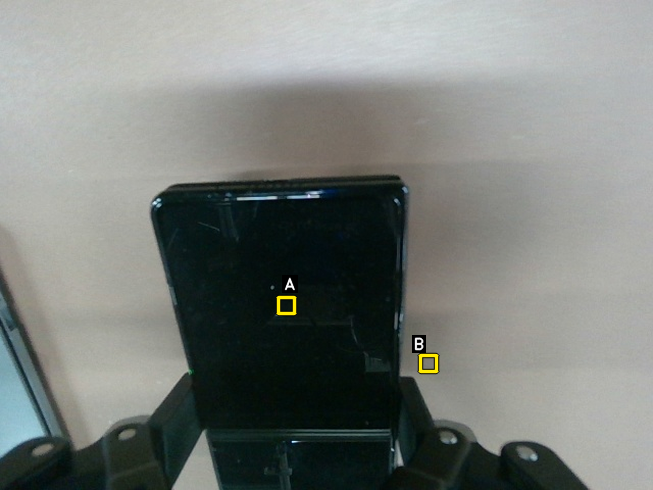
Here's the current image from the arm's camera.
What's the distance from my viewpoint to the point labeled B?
18.3 centimetres
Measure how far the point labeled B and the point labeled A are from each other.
9.4 centimetres
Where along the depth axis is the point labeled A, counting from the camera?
12.0 centimetres
